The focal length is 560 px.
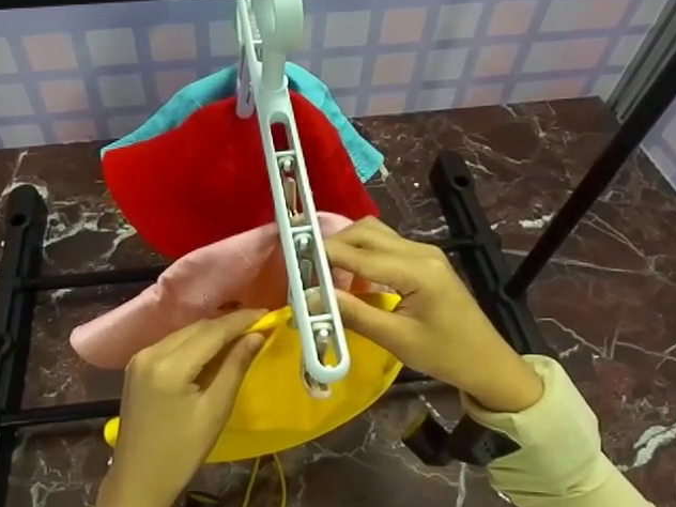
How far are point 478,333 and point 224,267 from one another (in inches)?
6.84

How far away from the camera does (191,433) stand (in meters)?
0.327

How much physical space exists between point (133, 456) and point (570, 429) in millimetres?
251

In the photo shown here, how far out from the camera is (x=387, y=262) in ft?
1.071

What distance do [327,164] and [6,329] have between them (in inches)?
14.87

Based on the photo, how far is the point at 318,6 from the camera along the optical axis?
709 mm

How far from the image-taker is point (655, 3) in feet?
2.778

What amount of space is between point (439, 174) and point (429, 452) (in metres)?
0.455

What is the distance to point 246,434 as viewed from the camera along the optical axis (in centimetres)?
41.3

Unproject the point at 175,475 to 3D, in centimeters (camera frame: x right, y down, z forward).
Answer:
(-9.5, 13.0, 32.5)

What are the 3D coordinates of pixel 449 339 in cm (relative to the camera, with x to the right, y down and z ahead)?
(6.1, 4.8, 33.0)

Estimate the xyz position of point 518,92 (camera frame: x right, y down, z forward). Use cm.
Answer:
(28.0, -25.3, 91.6)

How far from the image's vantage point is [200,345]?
329 mm

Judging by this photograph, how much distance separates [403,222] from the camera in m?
0.756

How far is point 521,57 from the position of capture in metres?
0.865

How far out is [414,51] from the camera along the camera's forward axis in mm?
806
